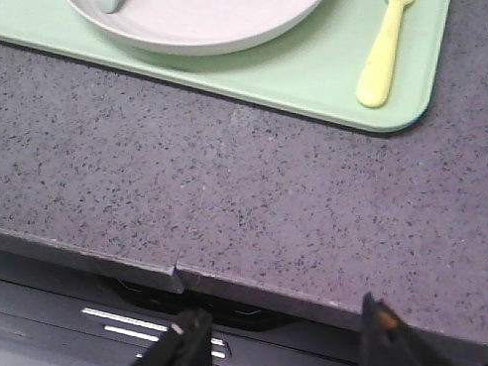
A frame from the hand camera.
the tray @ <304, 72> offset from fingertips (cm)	right 1.7, up 3.9 and forward 27.5
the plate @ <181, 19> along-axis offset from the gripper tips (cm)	31.3
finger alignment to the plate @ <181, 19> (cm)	left 7.8 and up 7.6
